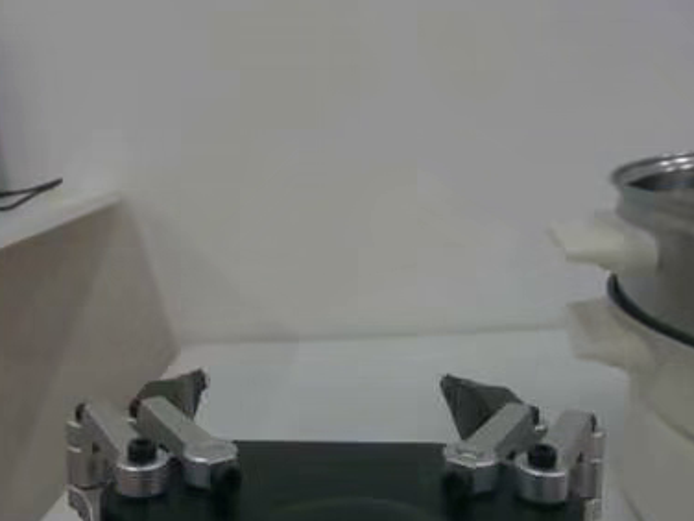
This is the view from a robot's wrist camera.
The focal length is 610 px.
farther target (the spot at 574,76, the spot at 107,388) ... the spot at 107,388
depth to the spot at 122,161 ... 72 centimeters
measured depth of the spot at 235,56 ... 68 centimeters
range to the spot at 109,224 ... 74 centimeters
